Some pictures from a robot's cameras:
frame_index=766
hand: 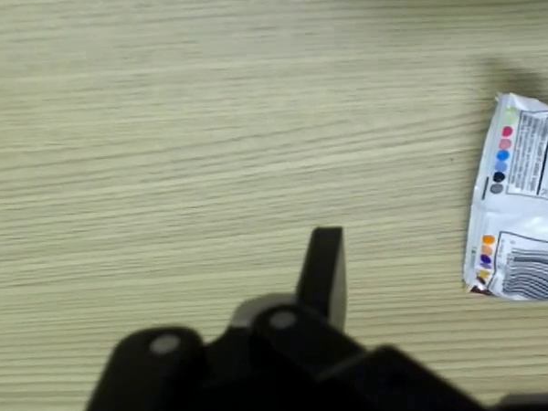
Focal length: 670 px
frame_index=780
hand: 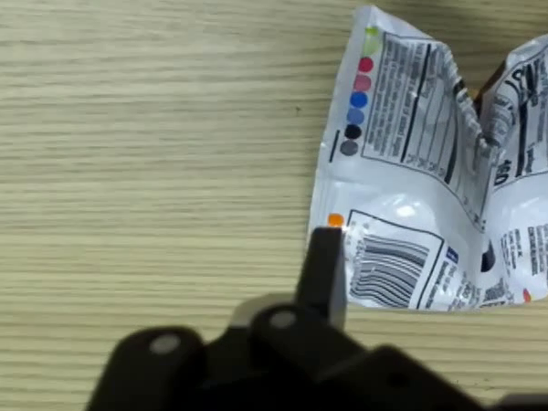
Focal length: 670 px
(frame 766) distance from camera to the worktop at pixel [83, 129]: 13 inches.
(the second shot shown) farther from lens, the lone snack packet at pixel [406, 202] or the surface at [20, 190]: The surface at [20, 190].
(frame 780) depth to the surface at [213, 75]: 10 inches.
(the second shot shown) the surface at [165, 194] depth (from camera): 10 inches.
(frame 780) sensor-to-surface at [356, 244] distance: 10 inches.
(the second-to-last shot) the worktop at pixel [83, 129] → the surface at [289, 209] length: 4 inches.
